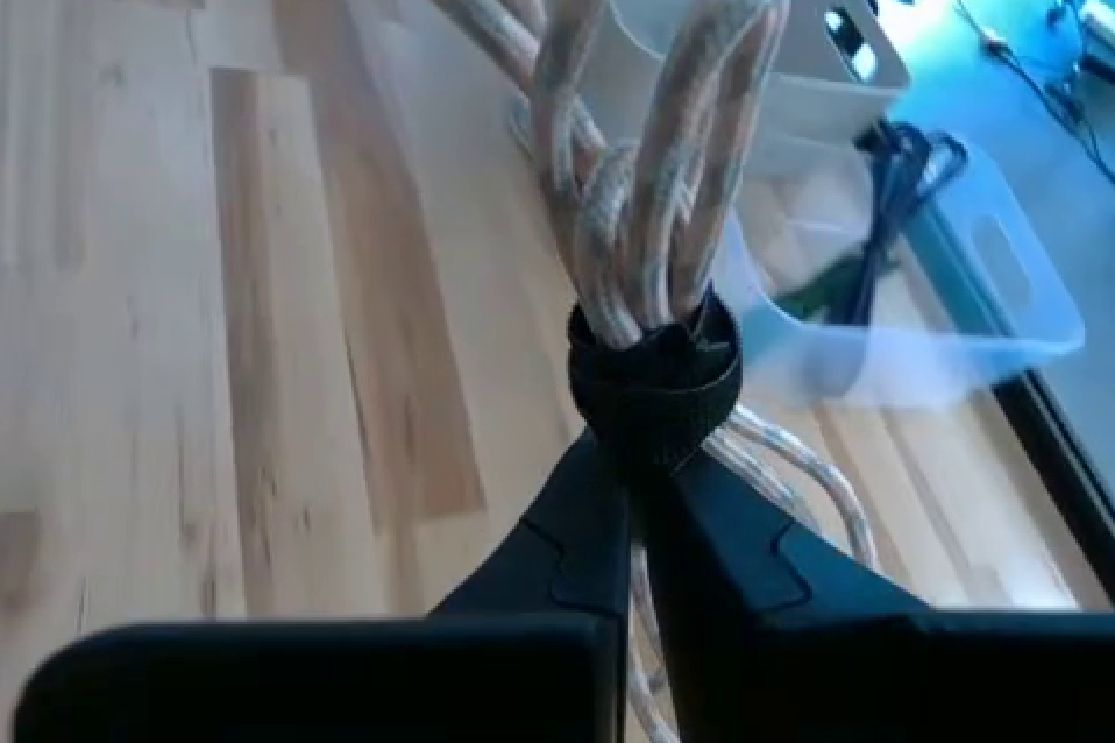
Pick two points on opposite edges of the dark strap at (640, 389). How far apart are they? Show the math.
True span ≈ 2.1 cm
Opposite edges: (573, 397), (742, 379)
Span in pixels = sqrt((742 - 573)^2 + (397 - 379)^2) = 170 px
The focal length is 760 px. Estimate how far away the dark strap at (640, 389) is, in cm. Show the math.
Distance from the camera = focal length * true span / span in pixels = 760 * 2.1 / 170 = 9.4 cm
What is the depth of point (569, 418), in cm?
32.7
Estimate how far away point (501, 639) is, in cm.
3.5
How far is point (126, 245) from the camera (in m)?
0.292
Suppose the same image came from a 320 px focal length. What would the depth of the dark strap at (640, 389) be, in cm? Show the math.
Distance from the camera = focal length * true span / span in pixels = 320 * 2.1 / 170 = 4.0 cm
